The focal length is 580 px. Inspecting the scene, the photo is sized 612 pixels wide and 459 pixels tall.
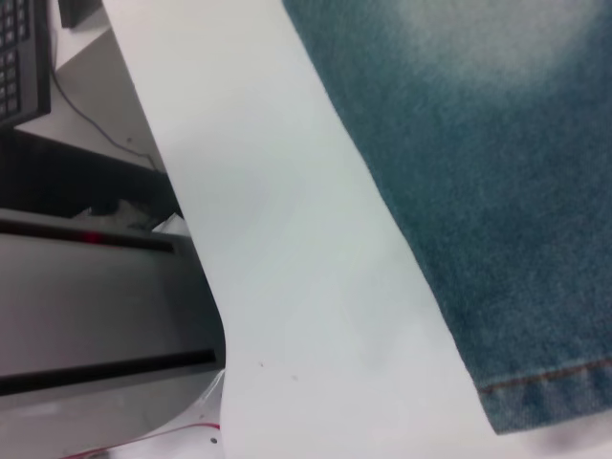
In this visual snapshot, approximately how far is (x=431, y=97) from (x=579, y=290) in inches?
3.64

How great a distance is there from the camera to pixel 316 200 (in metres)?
0.257

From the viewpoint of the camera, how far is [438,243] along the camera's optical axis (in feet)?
0.735

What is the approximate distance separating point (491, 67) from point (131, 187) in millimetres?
846

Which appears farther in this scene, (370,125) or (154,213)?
(154,213)

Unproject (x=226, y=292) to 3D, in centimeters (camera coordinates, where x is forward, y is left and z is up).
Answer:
(27.5, 4.1, -2.9)

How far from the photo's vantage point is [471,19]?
0.232 metres

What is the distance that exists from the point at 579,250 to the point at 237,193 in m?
0.151

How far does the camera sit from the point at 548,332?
8.14 inches

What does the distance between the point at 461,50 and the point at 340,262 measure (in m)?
0.099

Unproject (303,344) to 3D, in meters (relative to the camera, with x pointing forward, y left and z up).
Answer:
(0.253, 0.004, -0.050)

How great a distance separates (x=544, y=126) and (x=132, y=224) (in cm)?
108.3

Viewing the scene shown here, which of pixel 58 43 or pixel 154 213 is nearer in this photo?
pixel 58 43

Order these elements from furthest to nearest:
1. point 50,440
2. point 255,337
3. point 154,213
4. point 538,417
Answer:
point 154,213 > point 50,440 > point 255,337 > point 538,417

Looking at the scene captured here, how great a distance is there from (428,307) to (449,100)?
0.082 m

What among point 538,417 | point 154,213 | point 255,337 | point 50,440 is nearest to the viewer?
point 538,417

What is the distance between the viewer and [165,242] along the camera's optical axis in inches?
27.63

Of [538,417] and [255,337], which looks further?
[255,337]

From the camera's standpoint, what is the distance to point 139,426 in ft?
2.255

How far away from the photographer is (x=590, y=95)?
0.686 ft

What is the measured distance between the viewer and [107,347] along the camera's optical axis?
54.0 centimetres

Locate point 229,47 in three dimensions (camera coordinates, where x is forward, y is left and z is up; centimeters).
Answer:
(28.9, 4.1, 9.2)

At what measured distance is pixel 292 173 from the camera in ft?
0.868
